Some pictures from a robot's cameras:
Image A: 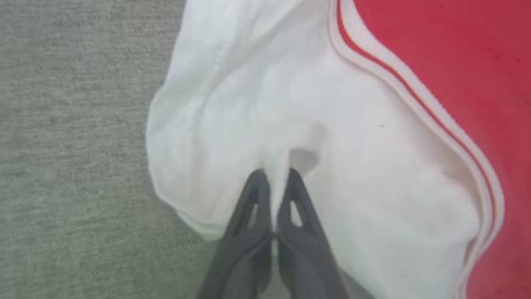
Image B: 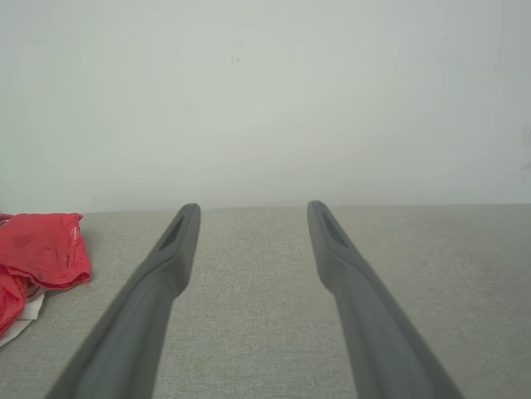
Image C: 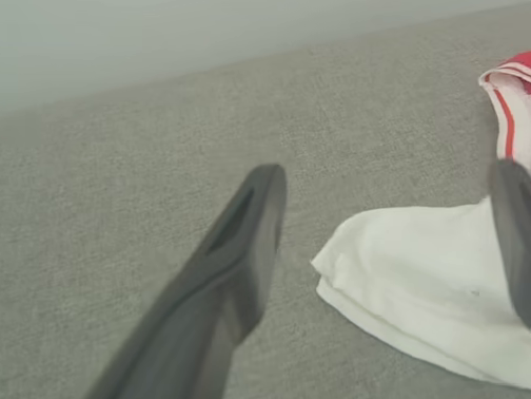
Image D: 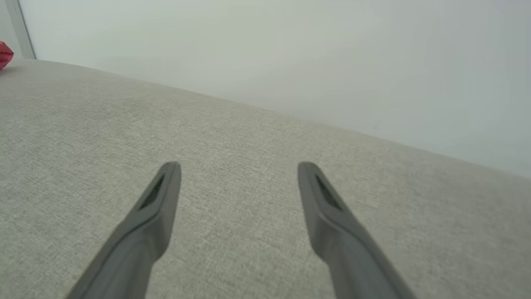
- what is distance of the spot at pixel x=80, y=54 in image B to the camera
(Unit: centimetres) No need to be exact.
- 54 centimeters
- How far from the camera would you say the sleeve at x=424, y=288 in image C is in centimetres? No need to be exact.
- 22 centimeters
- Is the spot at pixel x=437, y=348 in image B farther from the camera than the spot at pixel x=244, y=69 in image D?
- No
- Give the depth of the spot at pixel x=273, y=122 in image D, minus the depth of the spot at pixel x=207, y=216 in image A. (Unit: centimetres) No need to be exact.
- 20 centimeters
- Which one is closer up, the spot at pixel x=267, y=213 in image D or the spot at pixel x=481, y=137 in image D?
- The spot at pixel x=267, y=213 in image D
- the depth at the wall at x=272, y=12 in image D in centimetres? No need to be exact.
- 48 centimeters
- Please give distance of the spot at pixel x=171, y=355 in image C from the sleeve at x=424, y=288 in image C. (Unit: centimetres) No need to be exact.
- 17 centimeters
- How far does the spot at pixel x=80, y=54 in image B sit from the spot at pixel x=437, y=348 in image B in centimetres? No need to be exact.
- 76 centimeters
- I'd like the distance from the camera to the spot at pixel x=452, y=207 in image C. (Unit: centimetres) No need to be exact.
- 25 centimeters
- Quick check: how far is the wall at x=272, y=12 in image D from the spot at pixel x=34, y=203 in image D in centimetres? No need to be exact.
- 43 centimeters
